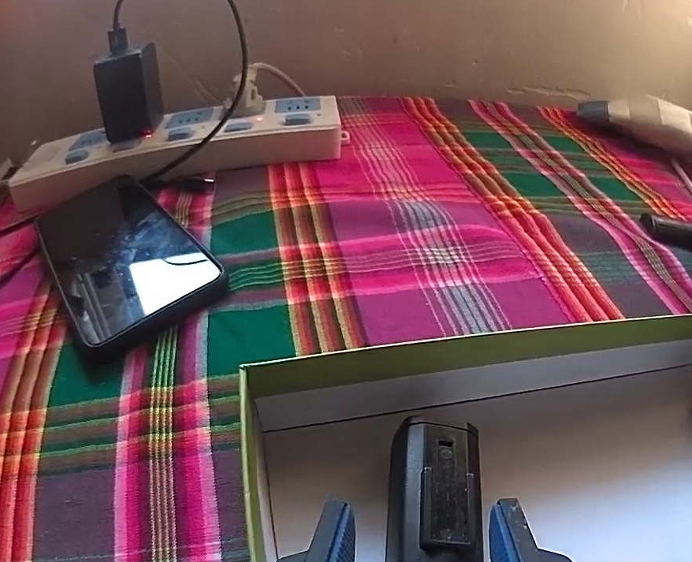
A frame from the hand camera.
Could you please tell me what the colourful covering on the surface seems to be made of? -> Woven fabric
What is the depth value of the point at (32,165)? Roughly is fine. -> about 0.32 meters
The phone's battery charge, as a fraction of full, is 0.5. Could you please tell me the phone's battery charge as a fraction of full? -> 0.5
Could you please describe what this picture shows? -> A gripper is held over an open green-edged box on a bright plaid cloth, with a dark phone and a white power strip with a black charger plugged in nearby.
What's the depth to the tray seen at (500,360)? Roughly is fine. -> about 0.16 meters
How far does the spot seen at (435,526) sit from the point at (629,324)? Roughly is fine. -> about 0.11 meters
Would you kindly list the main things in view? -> Phone, power strip, charger, cables, open box, plaid cloth, gripper
